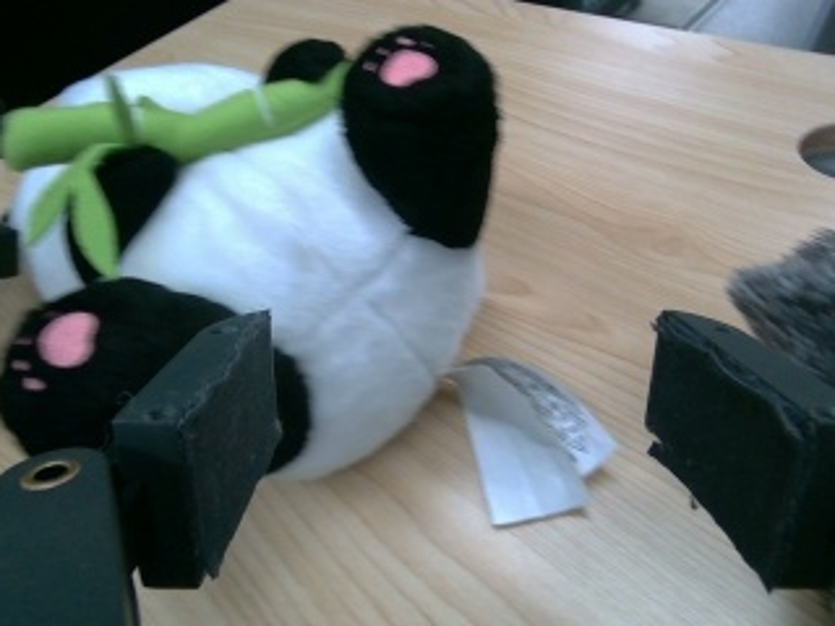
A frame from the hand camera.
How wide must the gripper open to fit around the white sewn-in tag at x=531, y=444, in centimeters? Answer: Roughly 4.6 cm.
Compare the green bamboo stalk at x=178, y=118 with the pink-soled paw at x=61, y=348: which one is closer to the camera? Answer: The pink-soled paw is closer.
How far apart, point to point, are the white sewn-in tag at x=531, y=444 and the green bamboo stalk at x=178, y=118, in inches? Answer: It's about 6.5 in.
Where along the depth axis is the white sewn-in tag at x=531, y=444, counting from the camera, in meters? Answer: Looks like 0.211 m.
